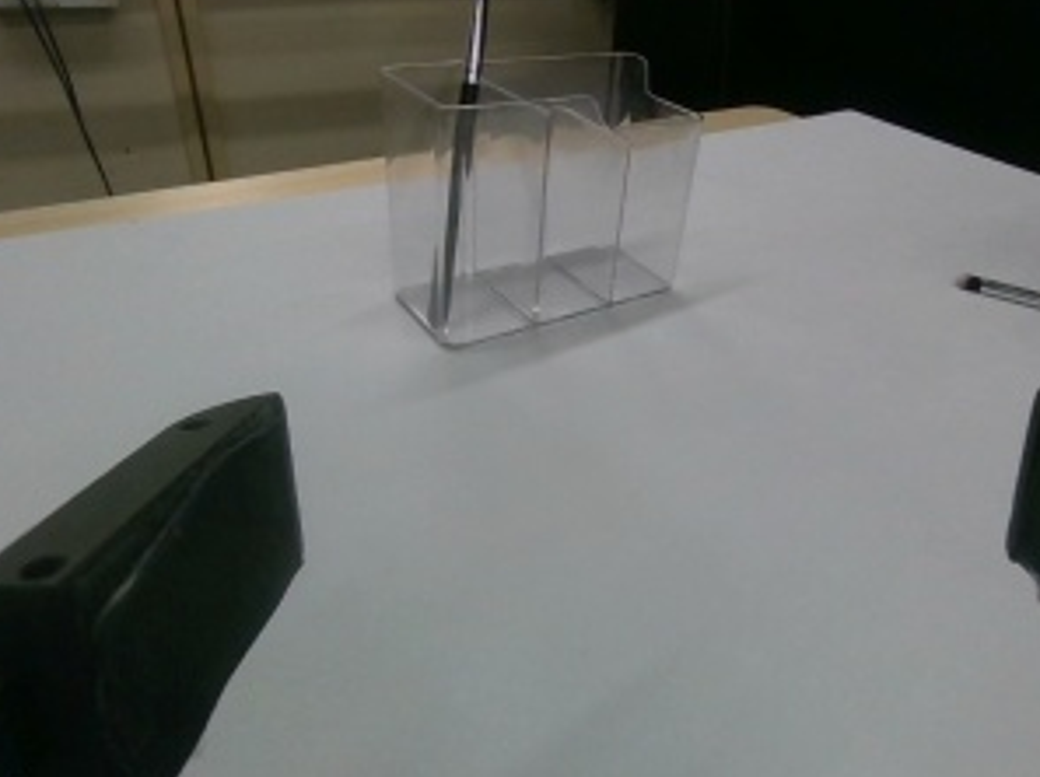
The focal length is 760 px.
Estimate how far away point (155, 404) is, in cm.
27.2
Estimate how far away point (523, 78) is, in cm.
33.5
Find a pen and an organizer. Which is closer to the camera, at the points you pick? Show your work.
Pen: pixel (1034, 299), depth ≈ 39.8 cm
Organizer: pixel (537, 222), depth ≈ 30.5 cm
Comparison: 30.5 < 39.8
Closer to the camera: organizer
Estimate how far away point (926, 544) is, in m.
0.246
